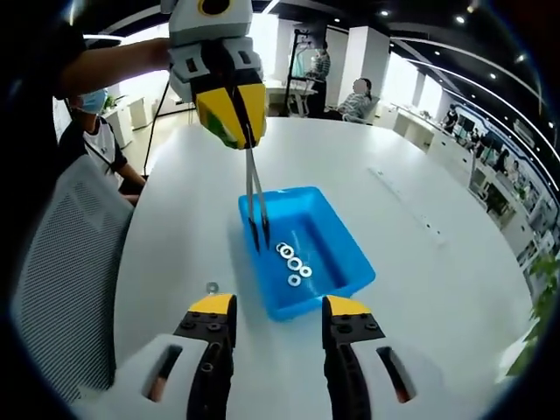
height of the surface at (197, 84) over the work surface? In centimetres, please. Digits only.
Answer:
20.8
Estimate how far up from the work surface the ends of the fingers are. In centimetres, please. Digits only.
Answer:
8.5
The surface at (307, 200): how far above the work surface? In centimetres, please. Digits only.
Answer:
3.2
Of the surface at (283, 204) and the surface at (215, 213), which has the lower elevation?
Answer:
surface at (215, 213)
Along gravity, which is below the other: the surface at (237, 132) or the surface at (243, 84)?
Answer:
surface at (237, 132)
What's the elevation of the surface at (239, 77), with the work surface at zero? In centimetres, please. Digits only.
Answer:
21.0
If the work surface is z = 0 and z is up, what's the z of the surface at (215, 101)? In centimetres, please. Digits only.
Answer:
19.5
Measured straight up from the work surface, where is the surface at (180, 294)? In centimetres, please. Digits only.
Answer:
0.0
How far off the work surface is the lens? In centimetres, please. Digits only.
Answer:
21.6
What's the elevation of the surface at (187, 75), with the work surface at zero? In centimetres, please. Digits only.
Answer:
21.6
